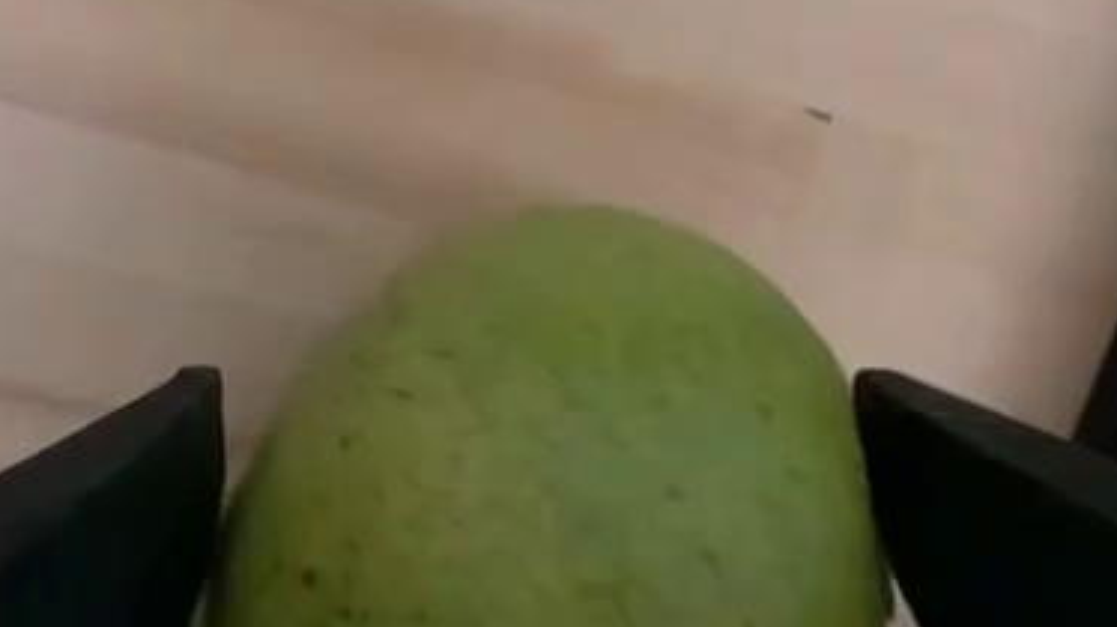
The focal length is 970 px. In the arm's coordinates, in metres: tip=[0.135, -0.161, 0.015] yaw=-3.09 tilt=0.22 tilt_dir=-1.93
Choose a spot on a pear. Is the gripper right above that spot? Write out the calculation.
Pear: pixel (557, 488)
Going straight down, the gripper lands at: (555, 402)
Error right in the image ~ -0.006 m
Error up in the image ~ 0.003 m
Image right, in the arm's axes = (cos(yaw), sin(yaw)) = (cos(-3.09), sin(-3.09)) = (-0.999, -0.052)
Image up, in the arm's axes = (-sin(yaw), cos(yaw)) = (0.052, -0.999)
Move = error right * image right + error up * image up = -0.006 * (-0.999, -0.052) + 0.003 * (0.052, -0.999) = (0.006, -0.003) m
Goal = tip + move = (0.135, -0.161) + (0.006, -0.003) = (0.141, -0.164) m
Distance to move = sqrt(0.006**2 + (-0.003)**2) = 0.007 m
Lined up (within 0.02 m)? 0.007 < 0.02, so yes
